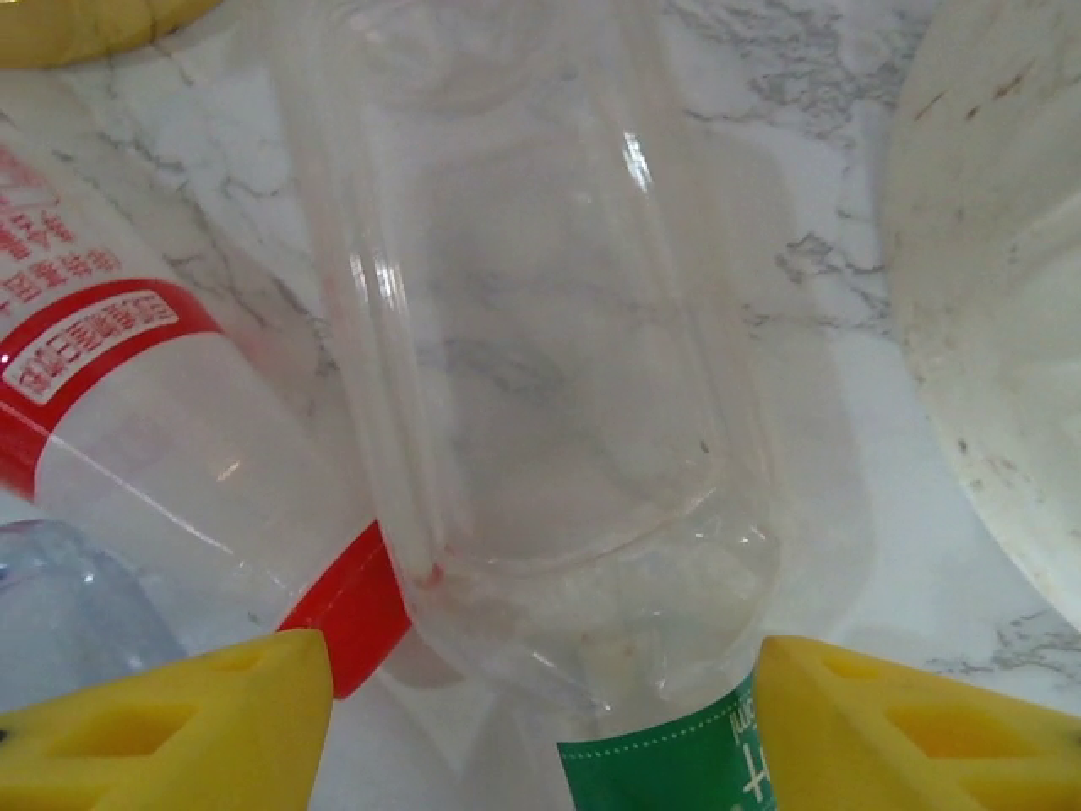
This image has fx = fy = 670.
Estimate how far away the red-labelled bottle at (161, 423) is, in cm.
10.6
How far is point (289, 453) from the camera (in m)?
0.110
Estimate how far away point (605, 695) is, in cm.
13.2
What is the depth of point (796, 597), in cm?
13.3
